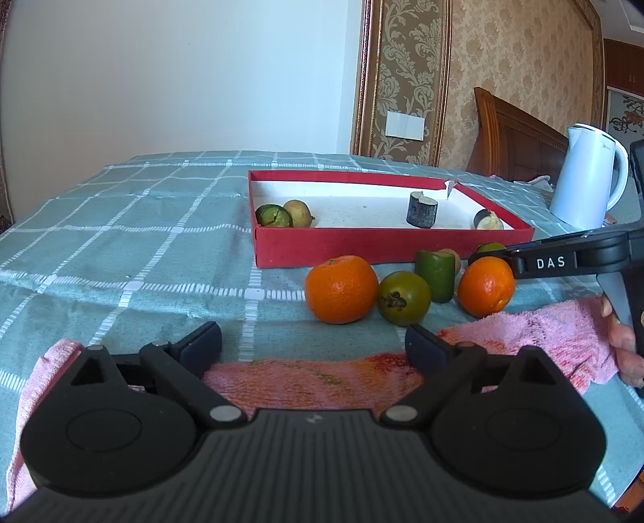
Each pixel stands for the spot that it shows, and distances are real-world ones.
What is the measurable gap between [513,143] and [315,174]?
4.288 feet

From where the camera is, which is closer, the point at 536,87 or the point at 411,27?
the point at 411,27

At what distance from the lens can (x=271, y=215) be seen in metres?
0.253

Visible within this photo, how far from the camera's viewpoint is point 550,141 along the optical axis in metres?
1.332

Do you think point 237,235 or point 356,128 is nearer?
point 237,235

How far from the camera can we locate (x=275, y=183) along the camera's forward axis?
1.237 ft

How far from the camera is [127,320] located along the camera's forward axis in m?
0.155

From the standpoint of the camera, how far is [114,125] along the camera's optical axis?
71.0 centimetres

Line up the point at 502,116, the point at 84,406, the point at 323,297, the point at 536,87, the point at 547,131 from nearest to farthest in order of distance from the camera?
1. the point at 84,406
2. the point at 323,297
3. the point at 502,116
4. the point at 536,87
5. the point at 547,131

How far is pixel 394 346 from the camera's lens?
0.160 m

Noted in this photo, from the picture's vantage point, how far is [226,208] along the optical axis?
33.6 centimetres

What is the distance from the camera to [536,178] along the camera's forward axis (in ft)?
4.230

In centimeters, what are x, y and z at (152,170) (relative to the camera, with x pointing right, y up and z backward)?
(-30.5, 15.8, -49.5)

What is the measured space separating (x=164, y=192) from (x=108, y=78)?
656 millimetres

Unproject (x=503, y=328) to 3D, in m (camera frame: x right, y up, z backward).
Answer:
(0.114, -0.045, -0.149)

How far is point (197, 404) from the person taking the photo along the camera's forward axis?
0.063 metres

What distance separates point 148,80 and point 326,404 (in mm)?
963

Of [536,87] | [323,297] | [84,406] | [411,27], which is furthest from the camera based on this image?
[536,87]

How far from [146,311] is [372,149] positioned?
941mm

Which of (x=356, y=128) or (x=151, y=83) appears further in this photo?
(x=356, y=128)

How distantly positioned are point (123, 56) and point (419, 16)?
39.55 inches

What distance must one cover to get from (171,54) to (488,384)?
1001 mm

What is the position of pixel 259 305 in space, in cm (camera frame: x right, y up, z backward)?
(-3.5, -3.2, -18.6)
